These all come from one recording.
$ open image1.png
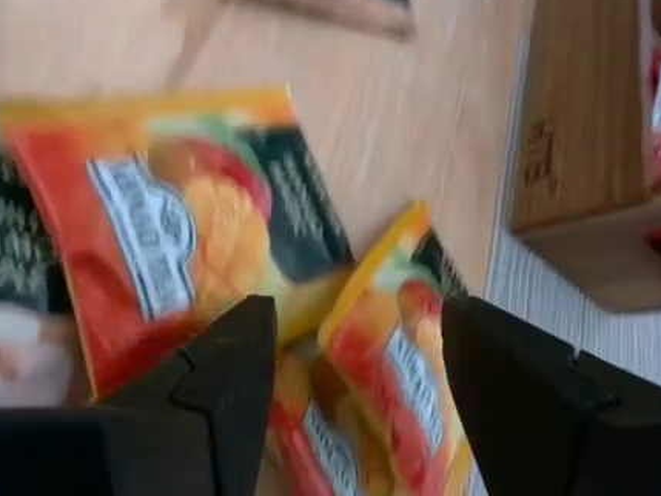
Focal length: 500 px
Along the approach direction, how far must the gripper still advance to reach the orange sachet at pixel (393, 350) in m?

0.014 m or so.

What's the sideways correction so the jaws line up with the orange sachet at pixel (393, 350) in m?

Around 0.011 m to the right.

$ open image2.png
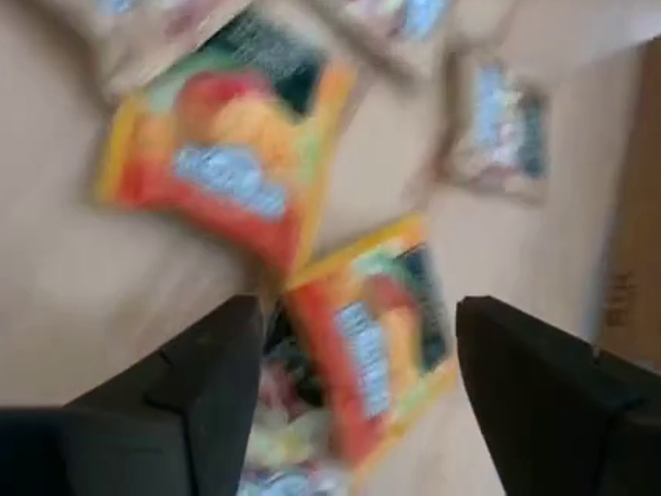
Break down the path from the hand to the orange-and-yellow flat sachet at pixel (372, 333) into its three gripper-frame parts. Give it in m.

0.008 m to the right, 0.029 m down and 0.034 m forward.

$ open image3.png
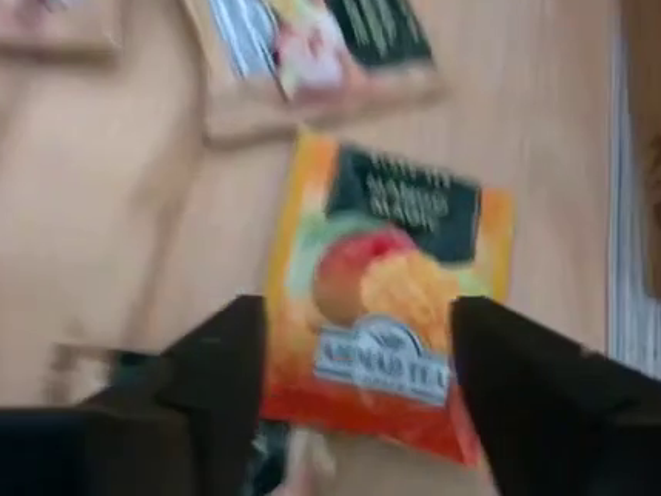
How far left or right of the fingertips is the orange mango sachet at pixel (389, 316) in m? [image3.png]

My estimate is 0.009 m to the right.

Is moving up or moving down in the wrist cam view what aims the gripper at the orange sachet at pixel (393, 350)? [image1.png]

Go down to aim at the orange sachet at pixel (393, 350).

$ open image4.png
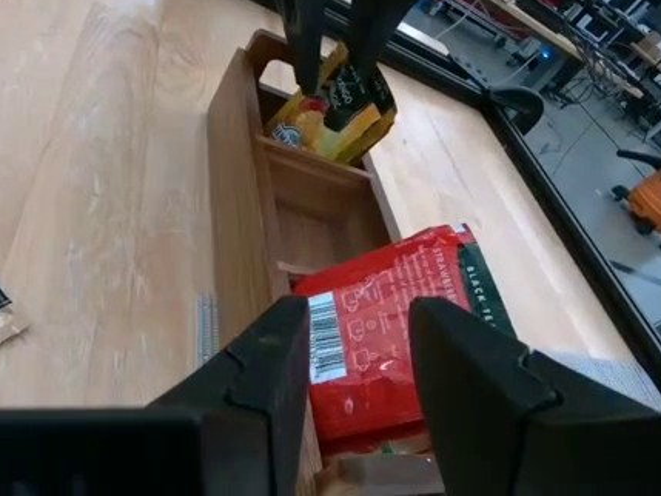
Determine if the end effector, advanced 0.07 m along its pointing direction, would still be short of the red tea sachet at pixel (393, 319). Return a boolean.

false

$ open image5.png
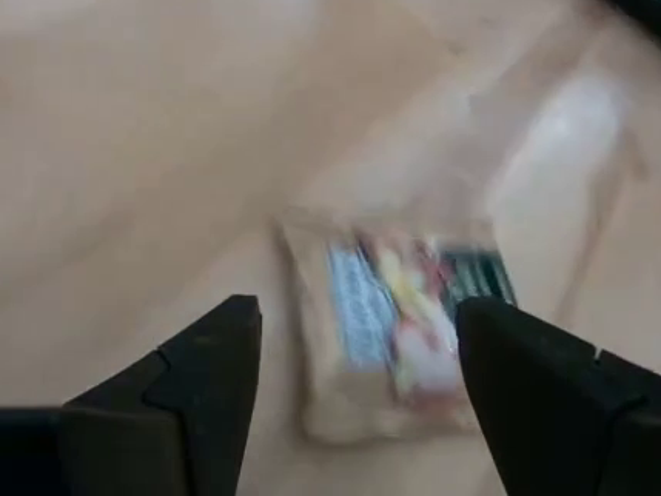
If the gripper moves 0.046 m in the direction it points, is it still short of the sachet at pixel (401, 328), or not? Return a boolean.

false

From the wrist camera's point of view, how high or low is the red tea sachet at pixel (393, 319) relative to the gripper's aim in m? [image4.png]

The red tea sachet at pixel (393, 319) is 0.030 m down.

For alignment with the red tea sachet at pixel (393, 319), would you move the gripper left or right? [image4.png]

Hmm, right.

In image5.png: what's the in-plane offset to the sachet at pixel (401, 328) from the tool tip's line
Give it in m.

0.014 m to the right and 0.018 m down, roughly.

